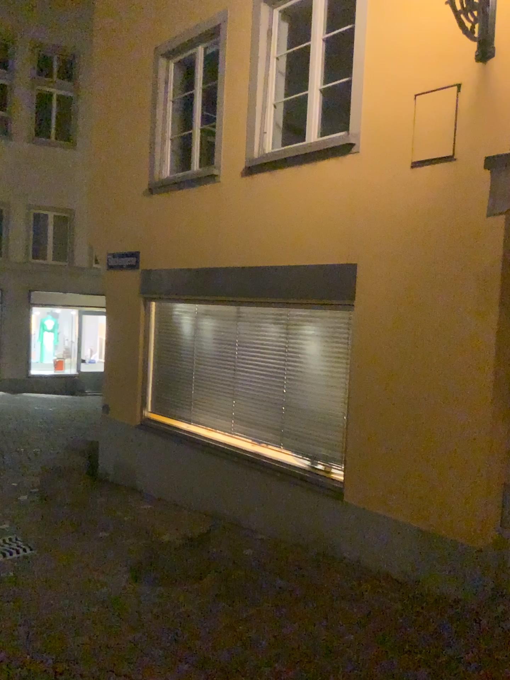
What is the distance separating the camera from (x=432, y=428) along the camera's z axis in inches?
152

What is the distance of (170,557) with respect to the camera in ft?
14.0

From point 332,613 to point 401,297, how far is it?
215 cm

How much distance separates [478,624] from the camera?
3418 mm

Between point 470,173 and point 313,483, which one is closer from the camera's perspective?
point 470,173

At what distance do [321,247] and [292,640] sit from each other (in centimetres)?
284

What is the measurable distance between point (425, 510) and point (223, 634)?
1.58m

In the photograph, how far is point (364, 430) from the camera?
4277mm

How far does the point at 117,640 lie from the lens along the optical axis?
129 inches

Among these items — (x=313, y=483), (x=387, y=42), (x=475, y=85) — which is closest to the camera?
(x=475, y=85)

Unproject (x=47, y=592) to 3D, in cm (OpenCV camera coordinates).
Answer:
(-140, 176, 384)

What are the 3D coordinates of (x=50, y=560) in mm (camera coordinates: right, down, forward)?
(-1576, 1765, 4383)

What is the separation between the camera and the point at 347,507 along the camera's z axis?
4.37 m

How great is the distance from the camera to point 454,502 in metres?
3.75

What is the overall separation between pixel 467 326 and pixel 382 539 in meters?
1.68

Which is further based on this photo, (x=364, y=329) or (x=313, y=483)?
(x=313, y=483)

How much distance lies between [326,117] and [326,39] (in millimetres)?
651

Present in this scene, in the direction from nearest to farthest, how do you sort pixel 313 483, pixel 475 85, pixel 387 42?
pixel 475 85 → pixel 387 42 → pixel 313 483

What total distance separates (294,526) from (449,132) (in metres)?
3.28

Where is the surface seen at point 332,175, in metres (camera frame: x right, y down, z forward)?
(0.63, -1.26, 4.55)

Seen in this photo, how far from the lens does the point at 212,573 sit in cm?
414

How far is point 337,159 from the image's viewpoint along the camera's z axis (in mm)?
4516

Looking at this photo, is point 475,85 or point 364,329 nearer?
point 475,85
